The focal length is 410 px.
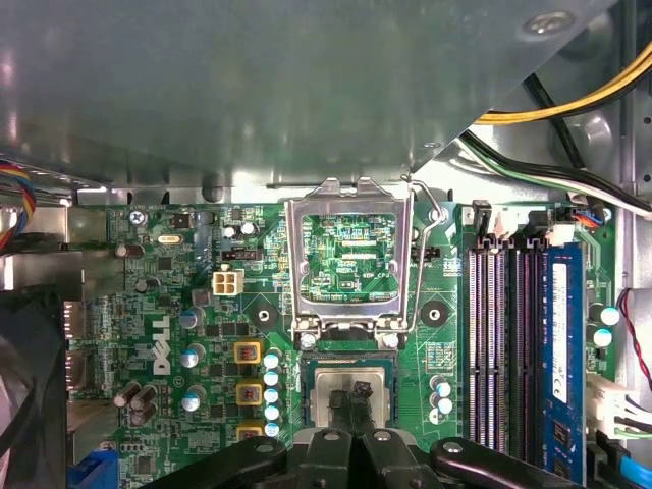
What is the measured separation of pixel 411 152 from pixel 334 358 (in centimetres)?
9.5

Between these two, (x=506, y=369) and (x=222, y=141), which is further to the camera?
(x=506, y=369)

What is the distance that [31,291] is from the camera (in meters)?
0.116

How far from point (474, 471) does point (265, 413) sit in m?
0.097

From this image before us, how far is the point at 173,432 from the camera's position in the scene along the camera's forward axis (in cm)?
17.9

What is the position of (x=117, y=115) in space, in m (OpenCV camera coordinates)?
(-0.043, -0.028, 0.084)

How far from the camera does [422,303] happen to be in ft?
0.582

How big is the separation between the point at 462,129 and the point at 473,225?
0.283 feet

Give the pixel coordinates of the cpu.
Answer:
(378,402)

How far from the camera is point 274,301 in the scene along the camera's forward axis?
0.178m

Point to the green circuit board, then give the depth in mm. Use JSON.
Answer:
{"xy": [174, 306], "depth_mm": 179}

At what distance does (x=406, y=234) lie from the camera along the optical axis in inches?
6.43

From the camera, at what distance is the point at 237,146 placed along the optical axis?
112 millimetres

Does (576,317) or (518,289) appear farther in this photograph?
(518,289)

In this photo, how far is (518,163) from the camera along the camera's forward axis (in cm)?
17.1

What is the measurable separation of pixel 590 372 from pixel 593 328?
1.9 cm

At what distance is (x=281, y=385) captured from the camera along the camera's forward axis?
177 mm

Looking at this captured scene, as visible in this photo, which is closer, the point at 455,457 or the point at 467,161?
the point at 455,457

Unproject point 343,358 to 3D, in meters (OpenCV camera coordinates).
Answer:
(0.008, 0.047, 0.174)
